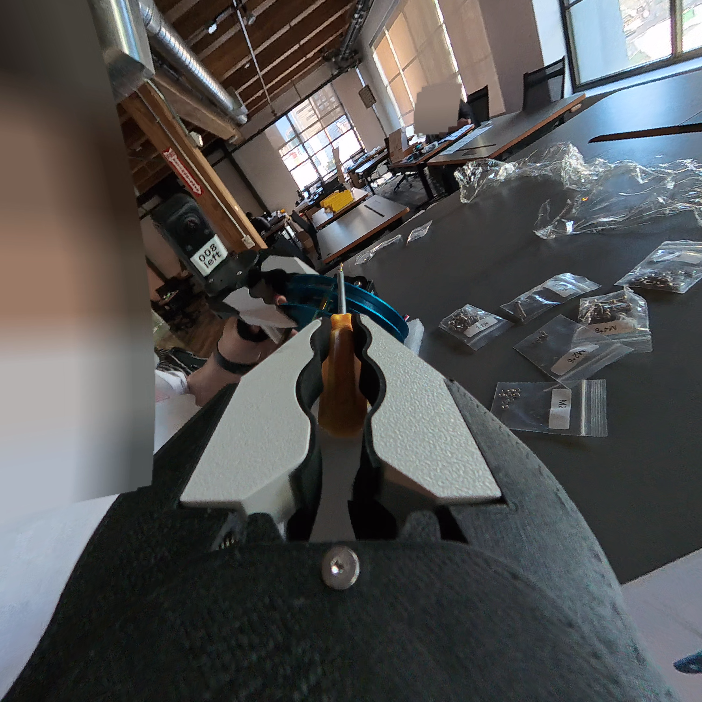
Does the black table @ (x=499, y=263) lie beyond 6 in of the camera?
Yes.
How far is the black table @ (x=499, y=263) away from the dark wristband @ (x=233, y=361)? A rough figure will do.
Roughly 13 in.
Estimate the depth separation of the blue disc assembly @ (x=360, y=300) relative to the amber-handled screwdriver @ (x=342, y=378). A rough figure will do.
Roughly 3 in.
